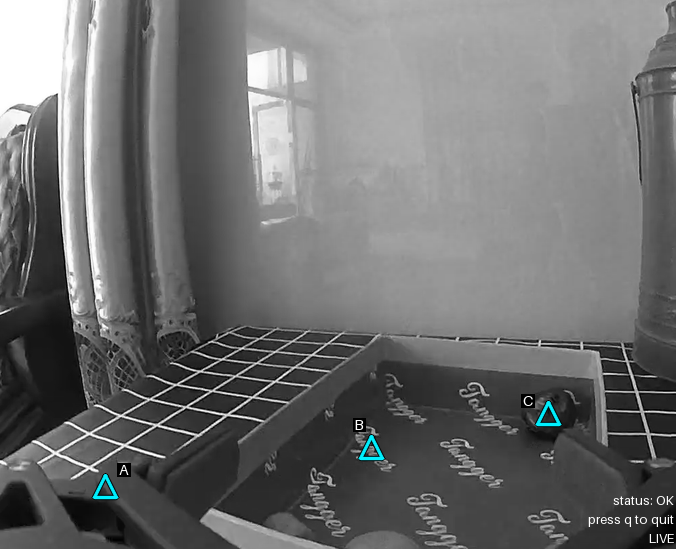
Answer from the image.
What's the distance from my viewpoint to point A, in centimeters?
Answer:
8.0
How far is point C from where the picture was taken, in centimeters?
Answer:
30.8
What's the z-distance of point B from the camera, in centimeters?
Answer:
32.9
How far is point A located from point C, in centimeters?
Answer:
29.7
